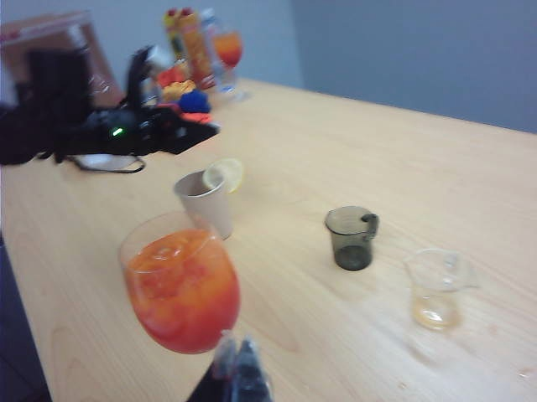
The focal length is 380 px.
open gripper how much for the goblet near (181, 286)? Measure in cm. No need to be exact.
Something like 7 cm.
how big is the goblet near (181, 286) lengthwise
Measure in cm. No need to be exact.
Roughly 10 cm at its longest.
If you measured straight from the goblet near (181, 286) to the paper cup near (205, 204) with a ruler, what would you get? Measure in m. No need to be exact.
It comes to 0.28 m.
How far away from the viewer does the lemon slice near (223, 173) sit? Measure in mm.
It's about 546 mm away.
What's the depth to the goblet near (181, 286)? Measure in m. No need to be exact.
Maybe 0.24 m.
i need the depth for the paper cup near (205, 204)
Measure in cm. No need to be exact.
52 cm from the camera.
